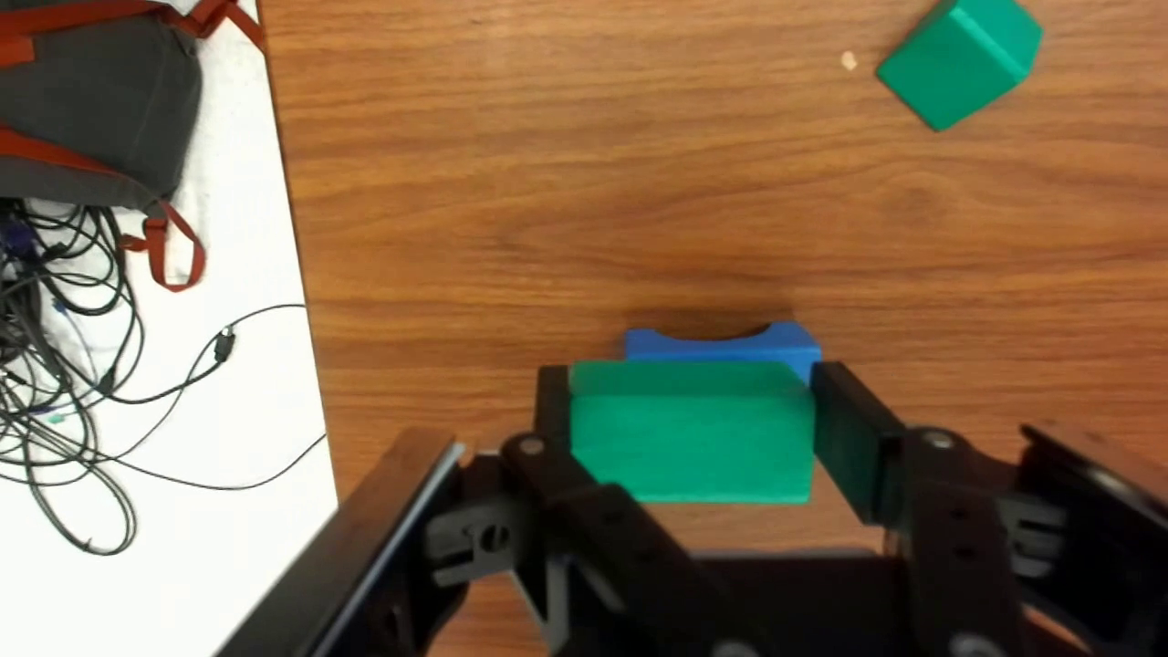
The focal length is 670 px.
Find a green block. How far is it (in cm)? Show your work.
Pixel: (691, 430)
Opposite edges: (691, 502), (692, 362)
Apparent size = √((692 − 691)² + (502 − 362)²) = 140 px
Real size ≈ 3.7 cm
Depth = focal length × real size ÷ apparent size = 670 × 3.7 ÷ 140 = 17.7 cm
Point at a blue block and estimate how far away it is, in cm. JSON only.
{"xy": [780, 345], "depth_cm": 20.5}
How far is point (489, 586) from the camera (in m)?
0.275
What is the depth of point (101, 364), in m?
1.054
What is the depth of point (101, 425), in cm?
108.7
